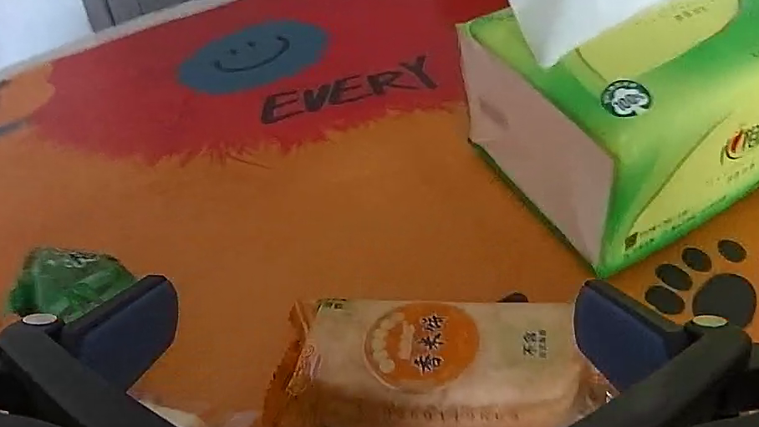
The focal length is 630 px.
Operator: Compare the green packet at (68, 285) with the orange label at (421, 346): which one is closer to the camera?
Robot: orange label
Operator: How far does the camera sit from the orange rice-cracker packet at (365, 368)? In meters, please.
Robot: 0.157
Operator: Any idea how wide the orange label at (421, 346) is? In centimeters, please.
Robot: 3.0
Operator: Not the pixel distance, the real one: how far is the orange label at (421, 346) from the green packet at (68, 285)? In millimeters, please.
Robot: 119
